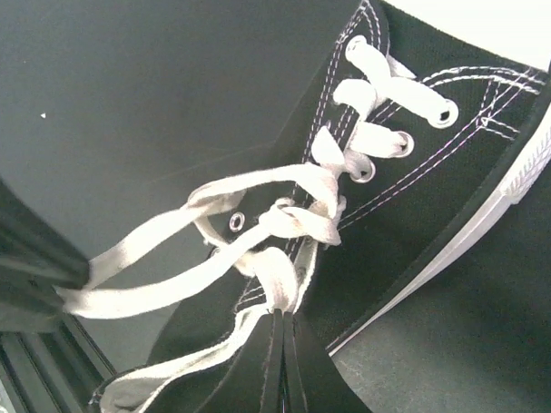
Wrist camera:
As the crow flies, the knot seen at 300,221 to the spot at pixel 516,276 is 8.4 cm.
The z-distance from the camera to the knot seen at 300,221 is 10.8 cm.
The depth of the spot at pixel 368,299 is 12.6 cm.
The spot at pixel 55,78 has a depth from the camera of 32.8 cm.
The distance between the camera and the spot at pixel 227,211 comes out to 15.4 cm.
